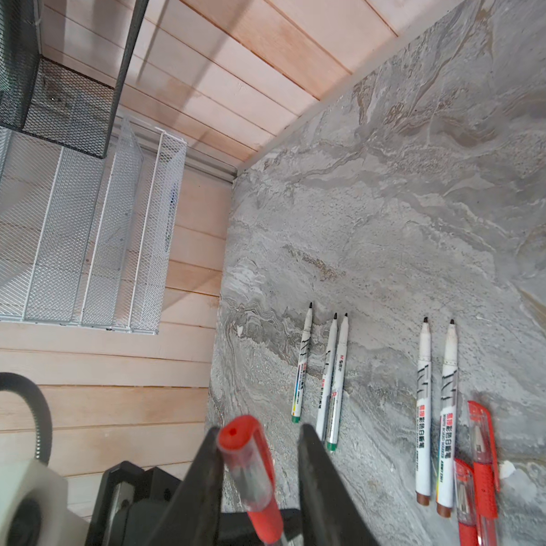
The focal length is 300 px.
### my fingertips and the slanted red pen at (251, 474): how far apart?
Around 2.1cm

